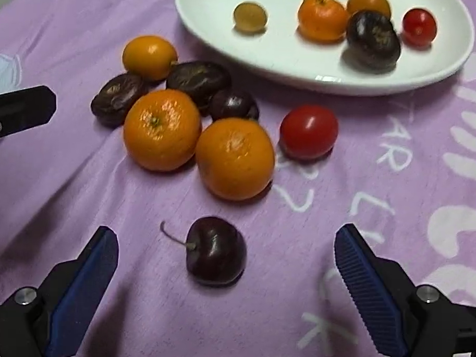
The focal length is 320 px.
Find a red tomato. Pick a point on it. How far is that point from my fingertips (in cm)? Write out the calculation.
Where the fingertips would meet: at (232, 232), depth ≈ 12.9 cm
Red tomato: at (309, 131), depth ≈ 16.2 cm
Ahead = object depth − fingertip depth = 16.2 − 12.9 = 3.3 cm
Right of the fingertips ≈ 4.0 cm
Down from the fingertips ≈ -4.3 cm
Distance = √(ahead² + right² + down²) = √(3.3² + 4.0² + (-4.3)²) = 6.7 cm
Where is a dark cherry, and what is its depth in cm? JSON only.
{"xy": [216, 251], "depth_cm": 12.7}
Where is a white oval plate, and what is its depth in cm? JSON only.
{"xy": [212, 2], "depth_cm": 26.6}
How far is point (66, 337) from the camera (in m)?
0.065
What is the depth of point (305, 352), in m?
0.114
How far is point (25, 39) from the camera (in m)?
0.298
